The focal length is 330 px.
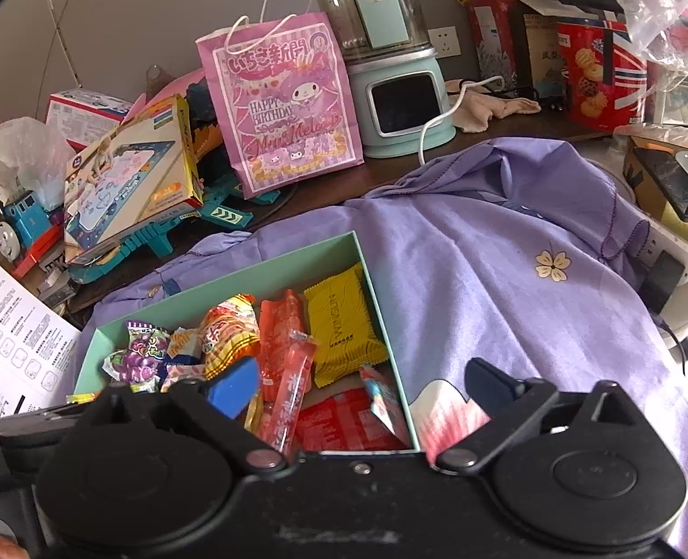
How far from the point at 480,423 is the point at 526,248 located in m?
0.203

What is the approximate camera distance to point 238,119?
423mm

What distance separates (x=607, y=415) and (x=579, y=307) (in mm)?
249

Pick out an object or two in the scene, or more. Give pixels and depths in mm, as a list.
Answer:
- mint appliance (397, 92): 469 mm
- pink gift bag (281, 101): 425 mm
- yellow wafer pack (344, 325): 299 mm
- purple cloth (505, 262): 322 mm
- red biscuit tin (603, 78): 370 mm
- long pink stick pack (290, 396): 255 mm

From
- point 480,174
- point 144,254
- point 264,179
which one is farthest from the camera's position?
point 144,254

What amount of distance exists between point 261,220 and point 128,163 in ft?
0.954

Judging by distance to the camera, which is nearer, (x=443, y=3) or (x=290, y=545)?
(x=290, y=545)

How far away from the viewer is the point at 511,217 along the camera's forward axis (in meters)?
0.355

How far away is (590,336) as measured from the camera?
0.237 m

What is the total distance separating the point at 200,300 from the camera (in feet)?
1.200

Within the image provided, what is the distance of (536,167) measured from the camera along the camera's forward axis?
1.203ft

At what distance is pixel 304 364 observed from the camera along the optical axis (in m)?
0.275

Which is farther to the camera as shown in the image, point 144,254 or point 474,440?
point 144,254

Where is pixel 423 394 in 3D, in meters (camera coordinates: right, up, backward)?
(0.063, -0.093, -0.253)

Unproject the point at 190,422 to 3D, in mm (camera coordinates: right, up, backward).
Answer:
(-37, -34, -69)

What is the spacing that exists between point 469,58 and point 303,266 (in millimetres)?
808

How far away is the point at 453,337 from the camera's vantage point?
0.277 metres

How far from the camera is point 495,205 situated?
1.238ft
